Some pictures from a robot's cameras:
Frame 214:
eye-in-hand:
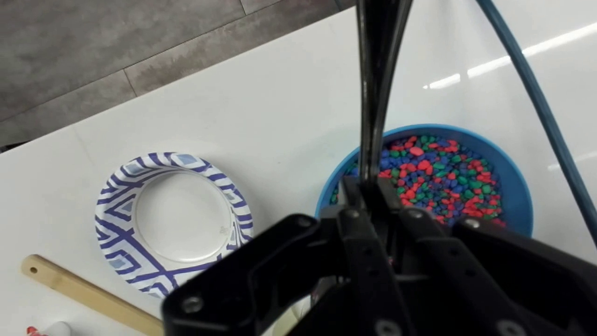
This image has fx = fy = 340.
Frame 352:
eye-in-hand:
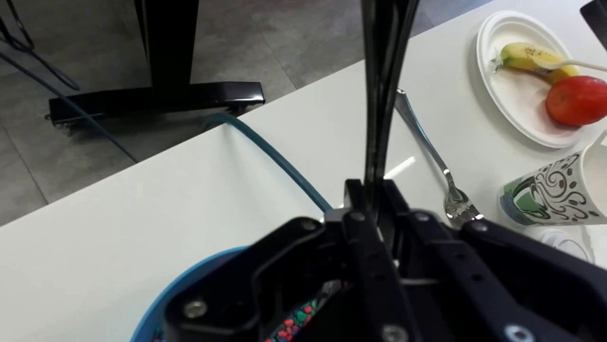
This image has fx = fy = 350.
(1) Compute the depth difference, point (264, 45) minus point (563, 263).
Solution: 129.9 centimeters
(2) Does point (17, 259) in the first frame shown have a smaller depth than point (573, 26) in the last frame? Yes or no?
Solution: Yes
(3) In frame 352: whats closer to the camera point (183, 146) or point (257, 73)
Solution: Point (183, 146)
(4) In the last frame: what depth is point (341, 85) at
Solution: 41.5 centimeters
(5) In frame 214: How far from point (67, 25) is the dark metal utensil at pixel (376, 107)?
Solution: 135.9 centimeters
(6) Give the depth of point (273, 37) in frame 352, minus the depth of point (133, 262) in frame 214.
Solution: 108.6 centimeters
